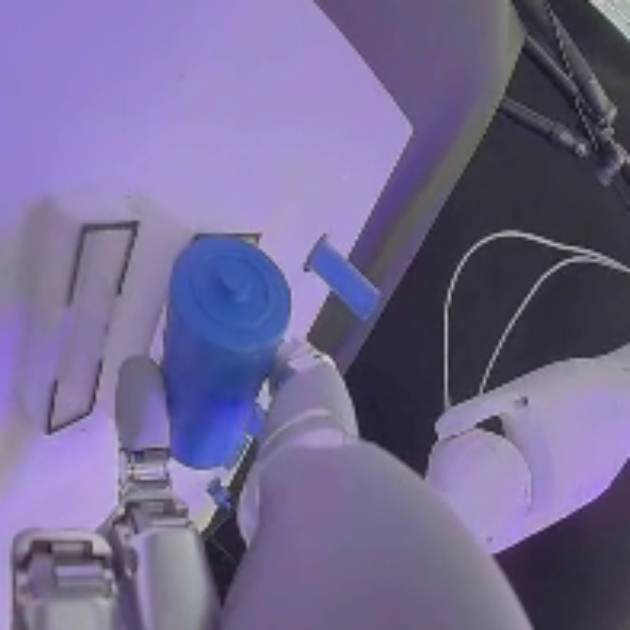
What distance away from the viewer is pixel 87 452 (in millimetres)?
150

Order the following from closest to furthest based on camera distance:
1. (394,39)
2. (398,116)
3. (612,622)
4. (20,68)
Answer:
(20,68) < (394,39) < (398,116) < (612,622)

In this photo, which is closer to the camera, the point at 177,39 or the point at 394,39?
the point at 177,39

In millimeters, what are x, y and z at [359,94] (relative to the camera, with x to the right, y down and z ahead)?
(24, -89, 215)

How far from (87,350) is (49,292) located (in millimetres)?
21

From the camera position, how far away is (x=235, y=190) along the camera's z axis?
15.8 centimetres

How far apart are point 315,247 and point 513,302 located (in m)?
0.554

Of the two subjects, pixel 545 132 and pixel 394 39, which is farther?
pixel 545 132

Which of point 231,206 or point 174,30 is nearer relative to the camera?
point 174,30

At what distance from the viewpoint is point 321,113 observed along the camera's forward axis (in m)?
0.189

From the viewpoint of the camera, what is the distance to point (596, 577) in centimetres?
87.3

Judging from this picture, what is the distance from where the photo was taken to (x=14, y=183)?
77 millimetres

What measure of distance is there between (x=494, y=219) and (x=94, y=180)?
69.3cm

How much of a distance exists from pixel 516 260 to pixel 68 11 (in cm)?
71.8

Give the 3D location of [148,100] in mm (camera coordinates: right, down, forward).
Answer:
(-39, -45, 103)

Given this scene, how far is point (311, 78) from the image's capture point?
16.9cm

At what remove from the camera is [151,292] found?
13.4cm

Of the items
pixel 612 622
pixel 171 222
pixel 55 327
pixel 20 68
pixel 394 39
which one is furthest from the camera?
pixel 612 622

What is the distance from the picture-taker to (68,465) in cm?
14.3

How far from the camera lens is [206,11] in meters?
0.105

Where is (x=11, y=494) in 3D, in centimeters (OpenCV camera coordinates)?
(-10.4, 4.4, 11.8)

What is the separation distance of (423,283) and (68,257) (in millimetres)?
685
